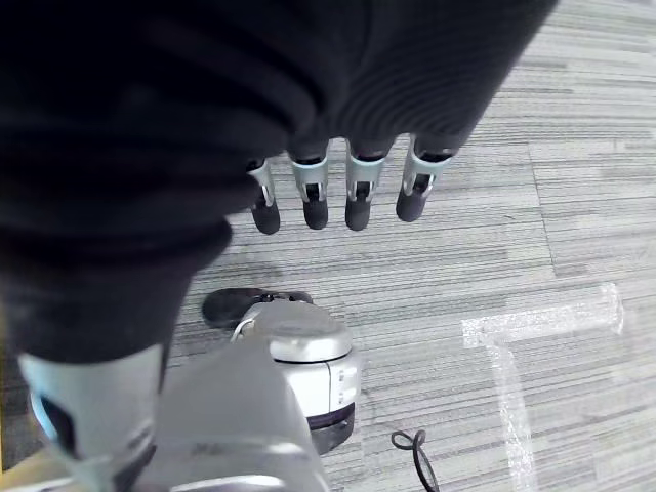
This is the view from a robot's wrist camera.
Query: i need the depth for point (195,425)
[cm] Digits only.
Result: 14.8
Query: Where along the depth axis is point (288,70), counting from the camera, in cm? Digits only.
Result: 5.2
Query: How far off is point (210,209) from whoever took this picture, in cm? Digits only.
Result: 6.1
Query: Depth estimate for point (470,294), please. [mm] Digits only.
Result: 643
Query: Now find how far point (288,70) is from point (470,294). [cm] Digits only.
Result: 67.8
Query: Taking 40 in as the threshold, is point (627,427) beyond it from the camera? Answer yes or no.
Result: No
